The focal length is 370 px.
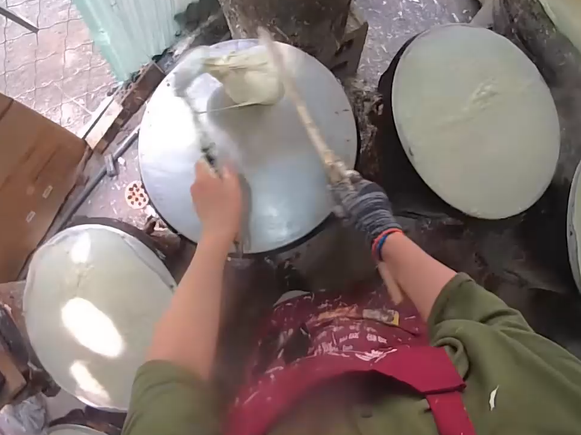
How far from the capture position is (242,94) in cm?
61.6

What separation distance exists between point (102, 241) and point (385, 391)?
55.9 centimetres

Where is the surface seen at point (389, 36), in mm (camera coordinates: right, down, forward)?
(463, -787, 1462)

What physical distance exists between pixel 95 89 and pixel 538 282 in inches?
76.61

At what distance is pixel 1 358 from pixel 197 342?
652 millimetres

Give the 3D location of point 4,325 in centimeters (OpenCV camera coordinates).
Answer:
(-68.7, 28.5, 68.0)

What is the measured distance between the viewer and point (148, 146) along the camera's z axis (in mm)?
630

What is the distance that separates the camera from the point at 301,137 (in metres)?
0.63

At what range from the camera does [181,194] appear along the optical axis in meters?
0.62

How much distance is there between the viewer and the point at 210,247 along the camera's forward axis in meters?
0.48

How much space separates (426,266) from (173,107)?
0.50 metres

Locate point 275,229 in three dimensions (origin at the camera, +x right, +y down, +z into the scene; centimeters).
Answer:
(-2.5, 2.1, 63.7)

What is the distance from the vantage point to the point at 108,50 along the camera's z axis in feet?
3.42

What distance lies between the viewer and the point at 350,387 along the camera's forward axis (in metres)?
0.28

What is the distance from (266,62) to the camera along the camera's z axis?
2.023ft

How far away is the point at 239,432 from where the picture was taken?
286mm

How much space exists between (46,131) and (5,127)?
17.5 centimetres

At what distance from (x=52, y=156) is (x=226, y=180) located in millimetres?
1172
